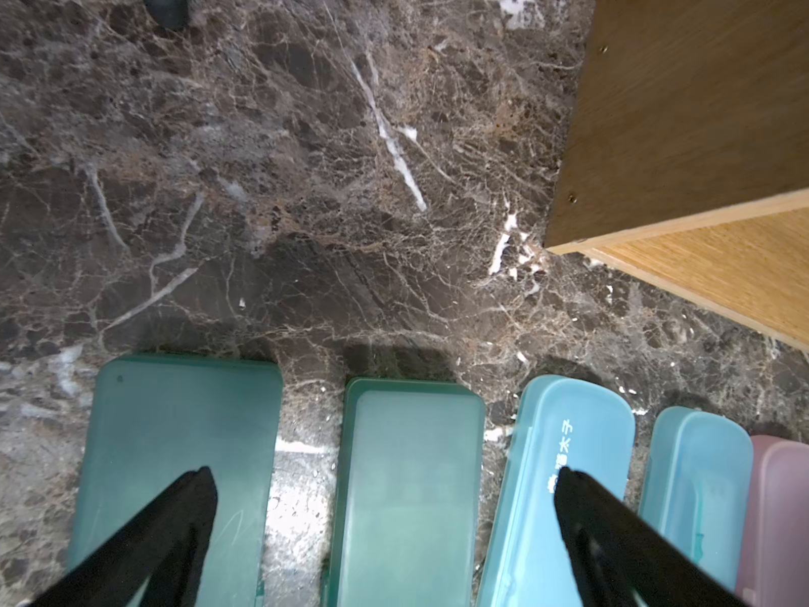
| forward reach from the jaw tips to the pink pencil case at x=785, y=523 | 100 millimeters |
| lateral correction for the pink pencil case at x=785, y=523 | Right 310 millimeters |
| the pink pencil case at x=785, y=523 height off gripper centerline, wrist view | Down 183 millimeters |
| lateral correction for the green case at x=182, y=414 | Left |
